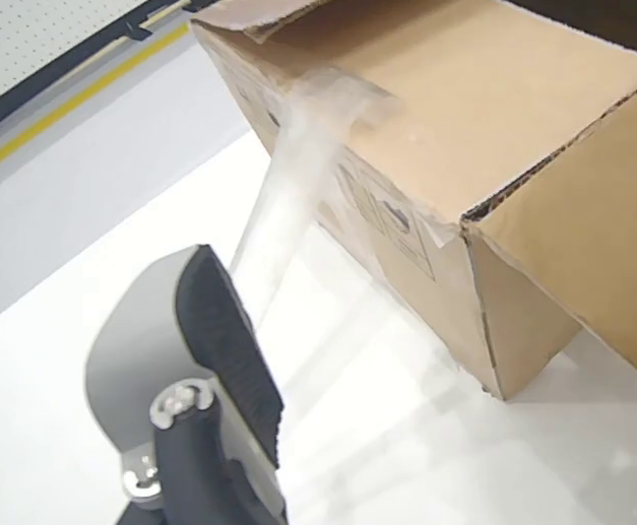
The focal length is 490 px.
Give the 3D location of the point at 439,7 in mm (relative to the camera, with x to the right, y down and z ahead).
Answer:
(59, -129, 236)

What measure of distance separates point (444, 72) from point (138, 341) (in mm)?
167

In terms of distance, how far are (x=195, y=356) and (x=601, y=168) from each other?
12.6cm

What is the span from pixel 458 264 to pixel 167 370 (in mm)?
113

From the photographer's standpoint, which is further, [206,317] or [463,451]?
[463,451]

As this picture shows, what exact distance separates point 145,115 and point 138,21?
2.035ft

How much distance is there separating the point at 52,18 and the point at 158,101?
57.0cm

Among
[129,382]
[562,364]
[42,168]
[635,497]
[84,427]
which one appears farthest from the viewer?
[42,168]

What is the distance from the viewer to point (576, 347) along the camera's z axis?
265 mm

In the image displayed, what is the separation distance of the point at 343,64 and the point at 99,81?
89.56 inches

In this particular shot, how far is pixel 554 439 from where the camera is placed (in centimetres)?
24.3

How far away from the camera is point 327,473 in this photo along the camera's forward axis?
288 millimetres

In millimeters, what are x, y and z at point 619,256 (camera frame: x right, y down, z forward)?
(84, -2, 123)

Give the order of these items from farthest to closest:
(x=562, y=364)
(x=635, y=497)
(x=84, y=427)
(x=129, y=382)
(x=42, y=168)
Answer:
(x=42, y=168) > (x=84, y=427) > (x=562, y=364) > (x=635, y=497) > (x=129, y=382)

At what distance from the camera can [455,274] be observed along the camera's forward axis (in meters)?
0.187

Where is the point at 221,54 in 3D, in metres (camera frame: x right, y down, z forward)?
(-0.053, -0.117, 0.290)

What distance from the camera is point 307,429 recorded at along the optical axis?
30.9cm

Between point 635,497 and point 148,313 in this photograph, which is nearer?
point 148,313

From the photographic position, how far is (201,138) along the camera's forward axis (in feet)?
5.776

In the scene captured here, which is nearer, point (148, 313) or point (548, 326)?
point (148, 313)

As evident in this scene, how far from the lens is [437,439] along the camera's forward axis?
271 mm

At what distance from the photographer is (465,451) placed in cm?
26.1

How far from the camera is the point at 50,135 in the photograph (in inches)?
81.53
